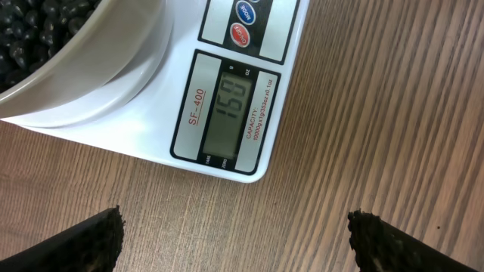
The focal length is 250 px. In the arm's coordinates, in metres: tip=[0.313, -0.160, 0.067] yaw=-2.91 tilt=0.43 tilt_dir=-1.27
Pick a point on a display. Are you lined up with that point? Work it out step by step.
Display: pixel (230, 113)
Where the gripper would land: (244, 186)
Error right in the image: about -0.009 m
Error up in the image: about 0.046 m
Image right, in the arm's axes = (cos(yaw), sin(yaw)) = (cos(-2.91), sin(-2.91)) = (-0.973, -0.230)
Image up, in the arm's axes = (-sin(yaw), cos(yaw)) = (0.230, -0.973)
Move = error right * image right + error up * image up = -0.009 * (-0.973, -0.230) + 0.046 * (0.230, -0.973) = (0.019, -0.043) m
New position = tip + move = (0.313, -0.160) + (0.019, -0.043) = (0.332, -0.203) m
Length of the move = sqrt(0.019^2 + (-0.043)^2) = 0.047 m
Lined up (within 0.02 m)? 0.047 >= 0.02, so no
